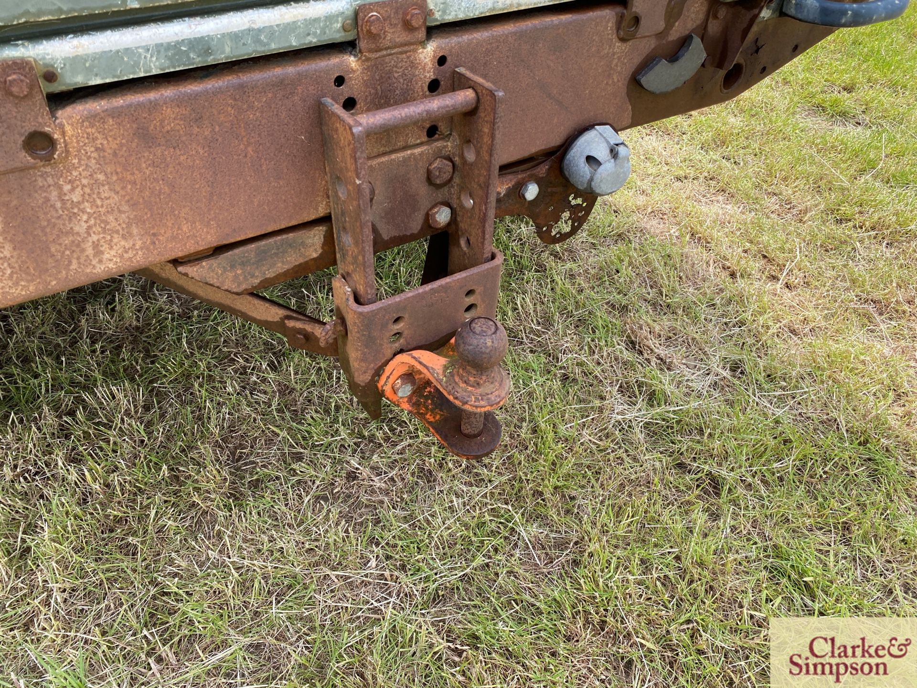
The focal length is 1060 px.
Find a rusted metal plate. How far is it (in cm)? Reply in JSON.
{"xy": [409, 323], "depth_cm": 99.2}
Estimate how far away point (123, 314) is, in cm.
146.3
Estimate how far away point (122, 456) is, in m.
1.277
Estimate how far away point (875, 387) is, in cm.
145.8
